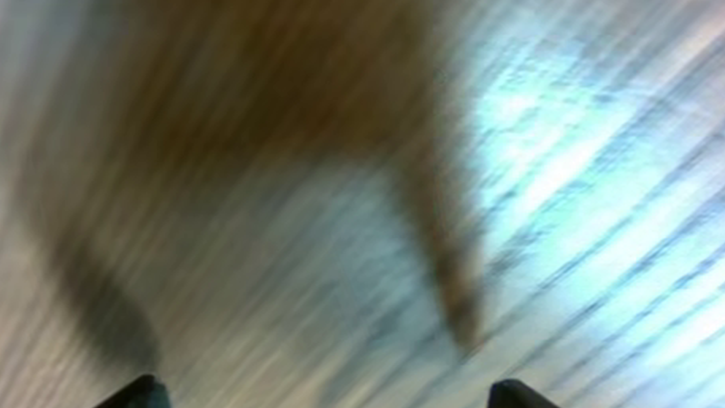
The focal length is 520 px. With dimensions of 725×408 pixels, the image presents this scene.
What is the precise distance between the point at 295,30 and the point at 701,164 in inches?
2.77

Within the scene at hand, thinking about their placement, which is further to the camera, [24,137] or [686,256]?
[686,256]

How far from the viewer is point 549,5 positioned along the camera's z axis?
0.237ft

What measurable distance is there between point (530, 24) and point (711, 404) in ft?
0.353

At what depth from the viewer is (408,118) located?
0.078 m

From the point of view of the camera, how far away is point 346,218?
8.6 cm

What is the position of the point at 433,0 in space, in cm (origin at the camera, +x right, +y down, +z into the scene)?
(0.9, -2.7, 7.0)

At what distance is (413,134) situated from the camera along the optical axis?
0.080 meters

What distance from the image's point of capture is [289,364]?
10.4cm

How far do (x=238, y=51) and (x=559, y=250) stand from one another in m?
0.065

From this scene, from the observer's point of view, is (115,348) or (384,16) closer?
(384,16)

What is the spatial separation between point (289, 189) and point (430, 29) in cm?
3.2

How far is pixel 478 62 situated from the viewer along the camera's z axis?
75 millimetres

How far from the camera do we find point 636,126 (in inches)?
3.30

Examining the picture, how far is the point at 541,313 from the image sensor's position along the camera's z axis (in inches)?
4.08

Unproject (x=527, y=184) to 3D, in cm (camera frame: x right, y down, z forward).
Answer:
(2.7, -0.3, 8.7)

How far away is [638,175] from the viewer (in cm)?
8.9

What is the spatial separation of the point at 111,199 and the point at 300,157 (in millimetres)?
31

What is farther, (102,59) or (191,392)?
(191,392)

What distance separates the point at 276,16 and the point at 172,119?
2.1cm

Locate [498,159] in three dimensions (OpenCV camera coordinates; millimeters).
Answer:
(22, -7, 84)
